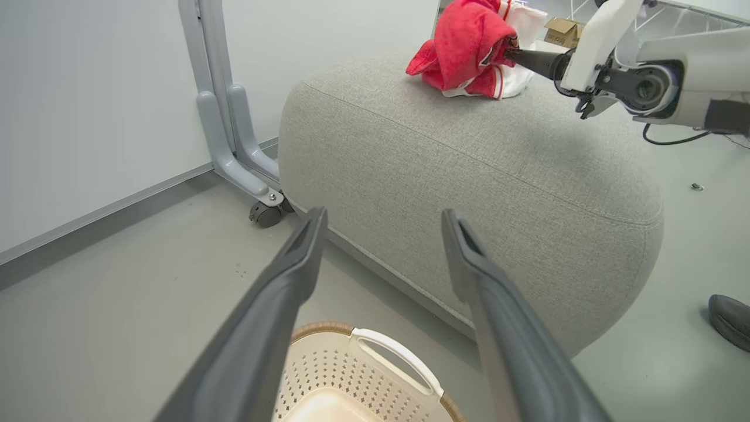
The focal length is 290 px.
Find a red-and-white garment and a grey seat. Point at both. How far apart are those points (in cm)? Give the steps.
Red-and-white garment: pixel (462, 47), depth: about 32.9 cm
Grey seat: pixel (469, 176), depth: about 32.8 cm
Difference across the image: about 14.9 cm
Depth difference = 32.9 - 32.8 = 0.1 cm
Total distance = sqrt(difference across the image^2 + depth difference^2) = sqrt(14.9^2 + 0.1^2) = 14.9 cm
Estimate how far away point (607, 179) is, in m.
0.302
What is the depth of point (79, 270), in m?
0.489
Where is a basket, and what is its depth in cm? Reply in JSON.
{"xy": [316, 374], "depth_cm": 37.6}
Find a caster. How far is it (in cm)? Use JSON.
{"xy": [266, 215], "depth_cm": 61.8}
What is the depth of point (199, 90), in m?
0.566
